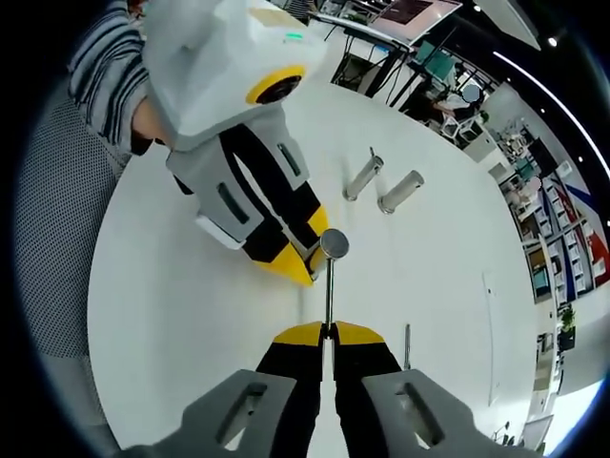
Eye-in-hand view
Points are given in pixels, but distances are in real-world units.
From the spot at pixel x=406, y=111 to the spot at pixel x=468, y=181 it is 74.4 inches.
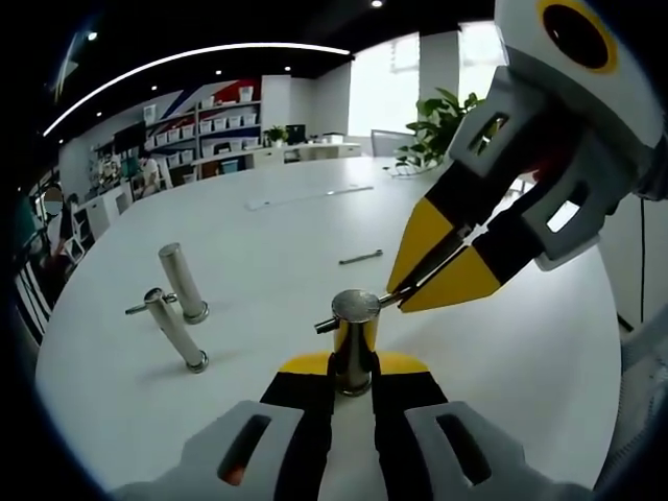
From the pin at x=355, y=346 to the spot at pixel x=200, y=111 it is 219.2 inches.
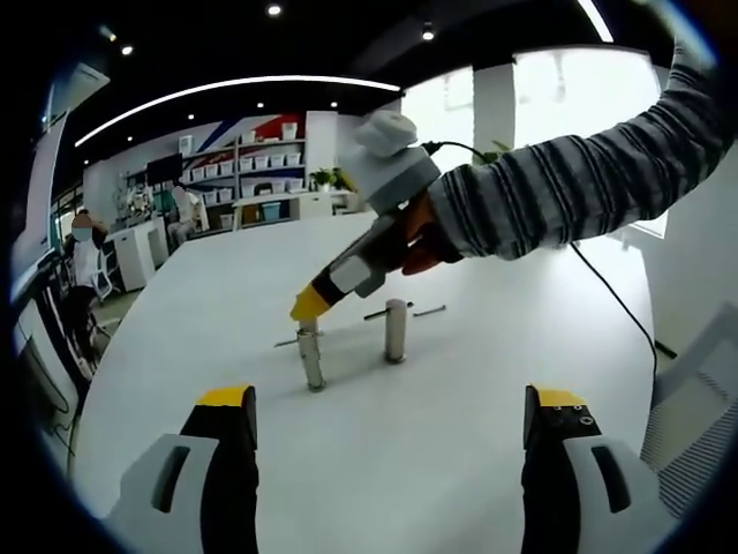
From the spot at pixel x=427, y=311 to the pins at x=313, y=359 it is 7.5 inches.
